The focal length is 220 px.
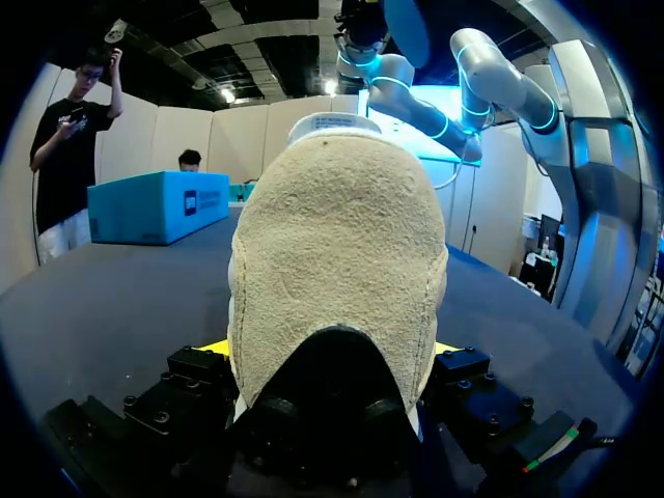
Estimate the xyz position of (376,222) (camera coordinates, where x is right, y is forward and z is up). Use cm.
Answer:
(1.5, 7.0, 1.0)

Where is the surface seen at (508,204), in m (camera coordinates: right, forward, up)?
(2.142, 1.931, 0.590)

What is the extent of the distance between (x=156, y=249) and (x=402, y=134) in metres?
1.741

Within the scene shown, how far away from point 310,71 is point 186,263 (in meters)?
5.158

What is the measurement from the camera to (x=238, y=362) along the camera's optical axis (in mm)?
68

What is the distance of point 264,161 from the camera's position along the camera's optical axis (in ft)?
7.432

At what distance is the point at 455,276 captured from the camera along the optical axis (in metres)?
0.303

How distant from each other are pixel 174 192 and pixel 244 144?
2358 millimetres

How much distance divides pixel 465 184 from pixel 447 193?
0.342 meters

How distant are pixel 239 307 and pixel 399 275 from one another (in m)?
0.056

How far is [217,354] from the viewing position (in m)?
0.079

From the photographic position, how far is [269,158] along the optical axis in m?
2.244

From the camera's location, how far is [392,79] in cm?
38.6

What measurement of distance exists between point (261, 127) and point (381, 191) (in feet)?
8.764

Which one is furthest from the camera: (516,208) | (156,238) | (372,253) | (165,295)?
(516,208)

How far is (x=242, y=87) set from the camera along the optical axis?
3.753 meters

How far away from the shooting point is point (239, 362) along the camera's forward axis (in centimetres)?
6.8

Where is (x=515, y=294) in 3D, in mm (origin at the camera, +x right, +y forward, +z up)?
(283, 242, -61)

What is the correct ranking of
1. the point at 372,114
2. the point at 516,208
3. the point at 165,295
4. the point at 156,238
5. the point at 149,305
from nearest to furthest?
the point at 149,305
the point at 165,295
the point at 156,238
the point at 372,114
the point at 516,208

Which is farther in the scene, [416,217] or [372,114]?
[372,114]

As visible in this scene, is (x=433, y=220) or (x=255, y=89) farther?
(x=255, y=89)

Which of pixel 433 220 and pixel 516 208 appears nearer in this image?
pixel 433 220

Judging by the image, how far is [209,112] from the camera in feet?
6.898
